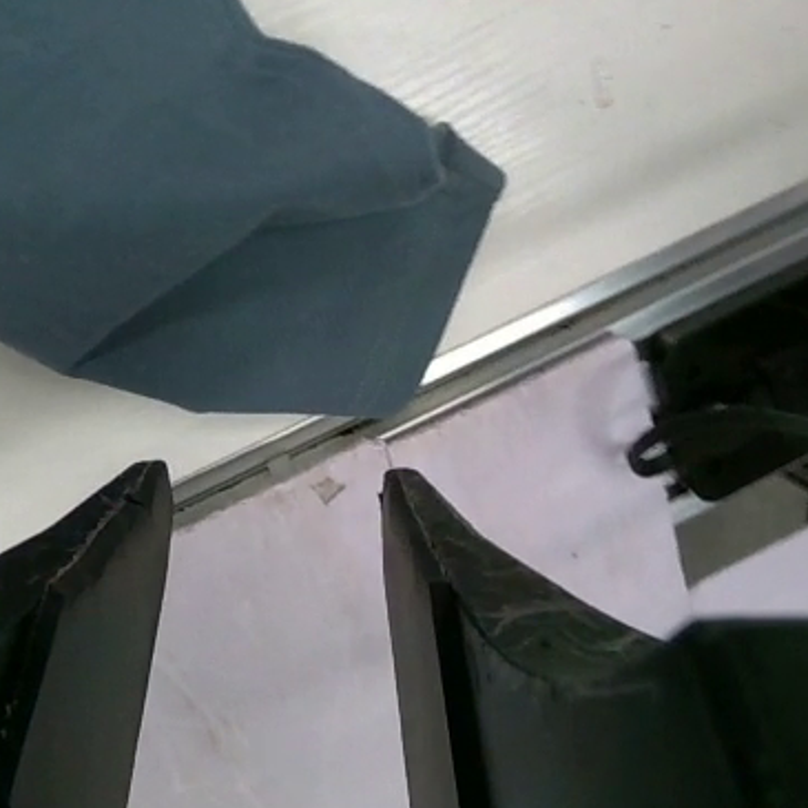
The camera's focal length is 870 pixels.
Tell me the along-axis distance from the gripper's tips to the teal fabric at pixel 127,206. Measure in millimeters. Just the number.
71
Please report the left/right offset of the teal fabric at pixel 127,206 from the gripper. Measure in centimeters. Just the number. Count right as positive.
-3.4
